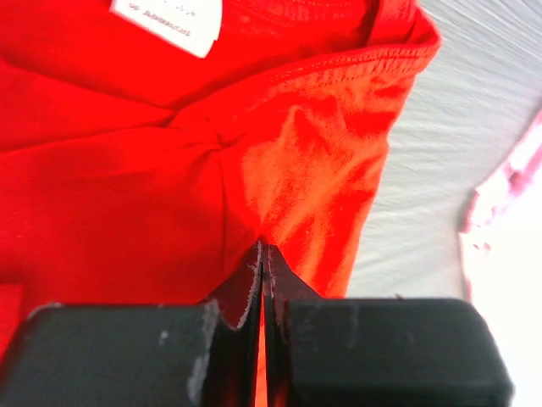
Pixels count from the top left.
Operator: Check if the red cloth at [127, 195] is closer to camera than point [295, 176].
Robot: Yes
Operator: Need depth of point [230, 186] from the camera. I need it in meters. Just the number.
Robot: 0.128
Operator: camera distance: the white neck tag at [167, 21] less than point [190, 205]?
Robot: Yes
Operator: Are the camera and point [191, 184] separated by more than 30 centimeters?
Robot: No
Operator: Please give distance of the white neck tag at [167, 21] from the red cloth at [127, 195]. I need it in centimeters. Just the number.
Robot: 5.6
